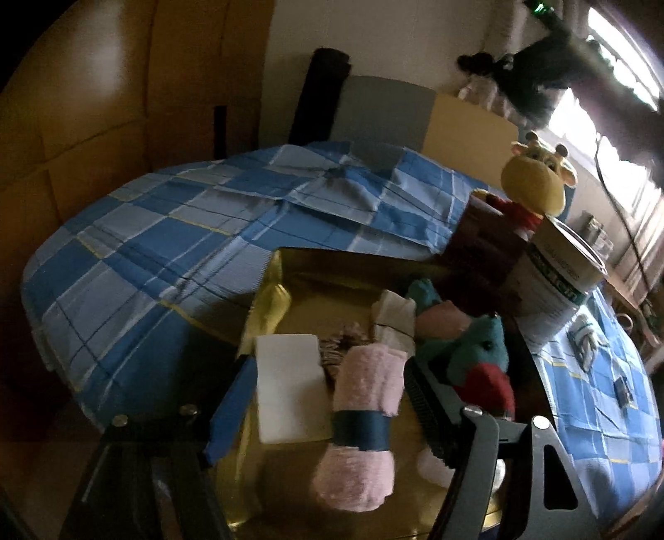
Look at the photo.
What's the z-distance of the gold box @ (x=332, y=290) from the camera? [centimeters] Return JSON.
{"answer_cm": 30.8}
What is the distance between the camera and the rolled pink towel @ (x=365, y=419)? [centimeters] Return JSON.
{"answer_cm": 15.8}
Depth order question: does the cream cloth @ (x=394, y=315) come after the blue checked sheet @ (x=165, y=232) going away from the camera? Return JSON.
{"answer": false}
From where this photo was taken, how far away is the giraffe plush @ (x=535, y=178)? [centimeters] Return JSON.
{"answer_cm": 23.6}
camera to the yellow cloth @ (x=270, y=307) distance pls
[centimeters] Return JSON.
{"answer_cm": 27.0}
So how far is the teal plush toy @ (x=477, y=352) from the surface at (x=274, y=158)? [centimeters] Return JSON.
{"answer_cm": 68.9}
